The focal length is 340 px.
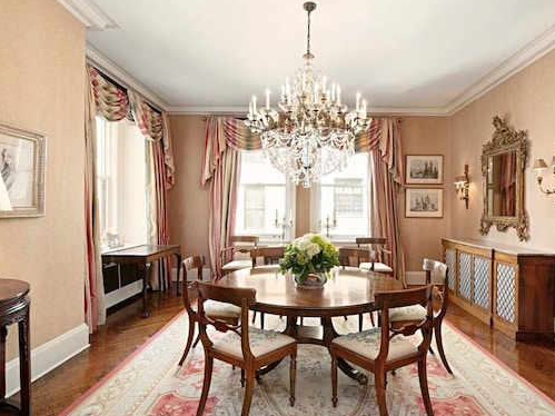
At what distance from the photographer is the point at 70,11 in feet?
10.1

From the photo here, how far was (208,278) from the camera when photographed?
19.2 feet

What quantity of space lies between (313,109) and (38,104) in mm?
2104

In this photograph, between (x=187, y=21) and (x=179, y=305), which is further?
(x=179, y=305)

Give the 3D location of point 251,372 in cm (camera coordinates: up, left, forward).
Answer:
(-91, 14, 191)

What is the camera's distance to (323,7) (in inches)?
117

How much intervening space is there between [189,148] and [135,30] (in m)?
2.54

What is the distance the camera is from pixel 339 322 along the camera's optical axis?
3.81 meters

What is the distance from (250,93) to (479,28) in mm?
3085

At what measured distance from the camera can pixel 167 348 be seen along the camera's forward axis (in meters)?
3.22

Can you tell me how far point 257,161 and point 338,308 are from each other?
166 inches

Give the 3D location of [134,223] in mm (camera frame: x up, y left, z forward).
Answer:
(-236, 2159, 5421)

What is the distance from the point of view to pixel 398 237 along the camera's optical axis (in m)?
5.56

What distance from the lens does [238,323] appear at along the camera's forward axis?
2855 mm

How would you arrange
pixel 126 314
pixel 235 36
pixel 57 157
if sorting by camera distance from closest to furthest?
pixel 57 157
pixel 235 36
pixel 126 314

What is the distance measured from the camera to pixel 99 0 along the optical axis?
305 centimetres

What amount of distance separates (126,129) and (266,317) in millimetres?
3567

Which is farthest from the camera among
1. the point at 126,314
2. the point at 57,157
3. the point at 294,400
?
the point at 126,314

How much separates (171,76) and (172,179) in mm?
1774

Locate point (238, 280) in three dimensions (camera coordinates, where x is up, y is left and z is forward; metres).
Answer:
(-0.59, 0.30, 2.77)

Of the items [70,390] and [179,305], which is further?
[179,305]

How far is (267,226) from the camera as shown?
5.91m

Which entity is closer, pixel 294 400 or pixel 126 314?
pixel 294 400
